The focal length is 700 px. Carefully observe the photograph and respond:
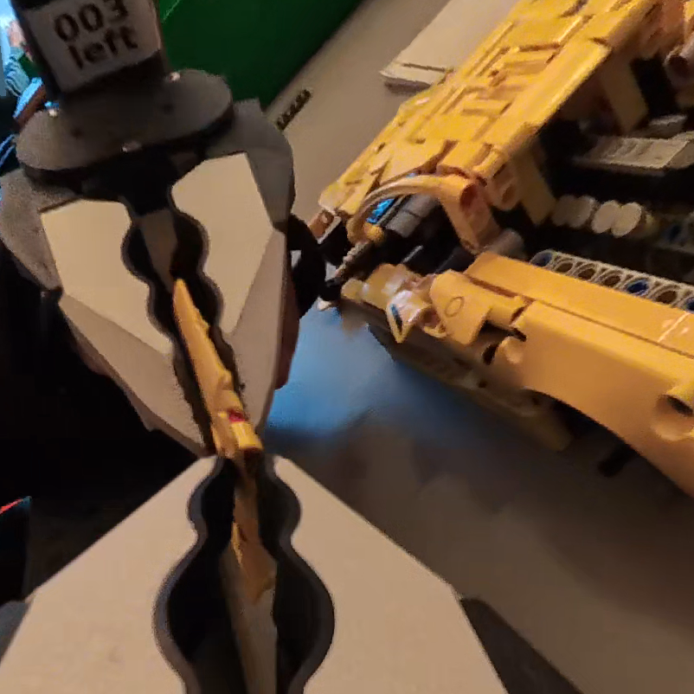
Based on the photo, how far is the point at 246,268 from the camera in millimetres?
192

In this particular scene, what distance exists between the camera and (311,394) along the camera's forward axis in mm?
312

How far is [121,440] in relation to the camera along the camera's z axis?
34.9 centimetres

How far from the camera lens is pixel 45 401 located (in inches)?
13.55

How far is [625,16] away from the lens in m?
0.205

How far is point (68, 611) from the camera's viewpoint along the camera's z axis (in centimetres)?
8.3

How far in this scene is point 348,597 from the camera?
0.091 m

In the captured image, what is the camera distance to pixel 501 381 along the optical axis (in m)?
0.195
